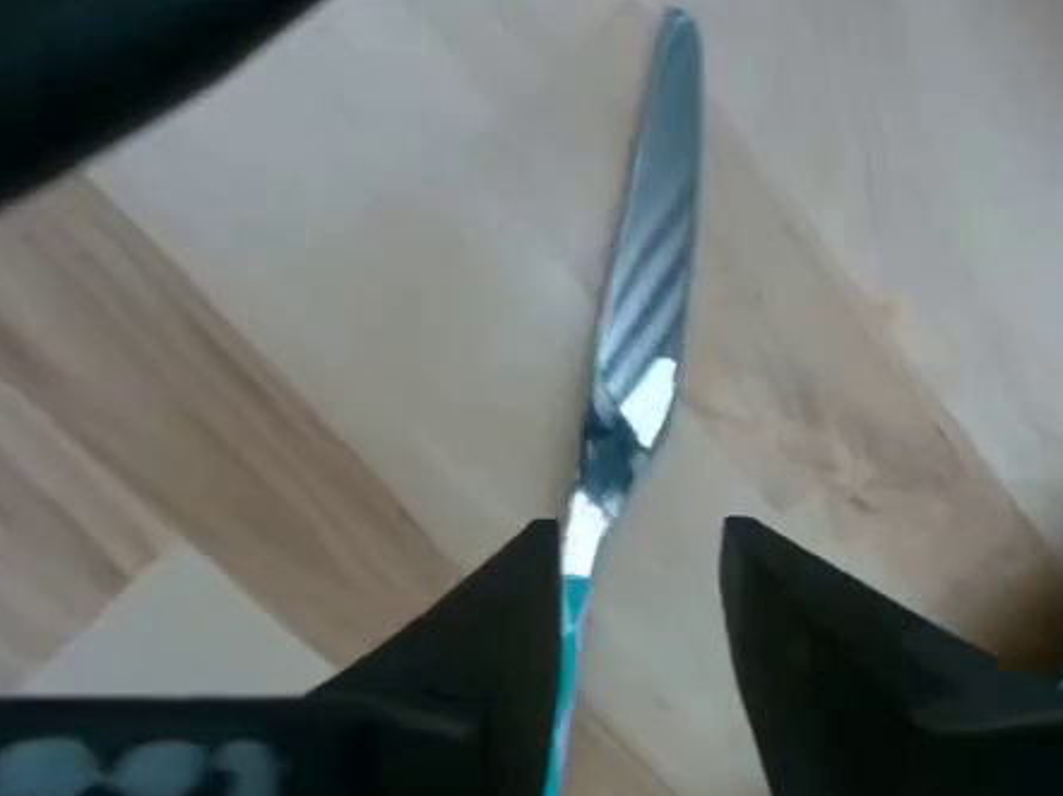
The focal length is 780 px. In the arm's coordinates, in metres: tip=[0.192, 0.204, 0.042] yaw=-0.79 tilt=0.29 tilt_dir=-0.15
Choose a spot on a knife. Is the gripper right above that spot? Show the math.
Knife: pixel (628, 340)
Going straight down, the gripper lands at: (573, 469)
Gap right in the picture ≈ 0.010 m
Gap up in the picture ≈ 0.026 m
Picture right, in the arm's axes = (cos(yaw), sin(yaw)) = (cos(-0.79), sin(-0.79)) = (0.704, -0.710)
Picture up, in the arm's axes = (-sin(yaw), cos(yaw)) = (0.710, 0.704)
Move = gap right × picture right + gap up × picture up = 0.010 × (0.704, -0.710) + 0.026 × (0.710, 0.704) = (0.025, 0.011) m
Target = tip + move = (0.192, 0.204) + (0.025, 0.011) = (0.217, 0.215) m
Length of the move = √(0.025² + 0.011²) = 0.027 m
Lined up (within 0.02 m)? 0.027 ≥ 0.02, so no
